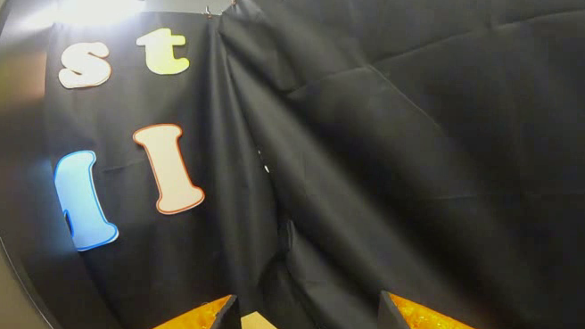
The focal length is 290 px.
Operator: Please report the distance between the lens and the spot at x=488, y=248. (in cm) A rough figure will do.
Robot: around 45 centimetres
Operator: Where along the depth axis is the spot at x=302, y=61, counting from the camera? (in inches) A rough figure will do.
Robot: around 30 inches
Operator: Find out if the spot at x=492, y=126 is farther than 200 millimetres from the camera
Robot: yes
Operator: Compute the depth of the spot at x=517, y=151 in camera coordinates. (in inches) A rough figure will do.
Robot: around 16 inches
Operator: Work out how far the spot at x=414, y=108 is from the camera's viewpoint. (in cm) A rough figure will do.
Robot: around 56 centimetres
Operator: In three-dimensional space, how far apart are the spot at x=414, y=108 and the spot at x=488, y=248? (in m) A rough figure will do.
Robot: around 0.37 metres
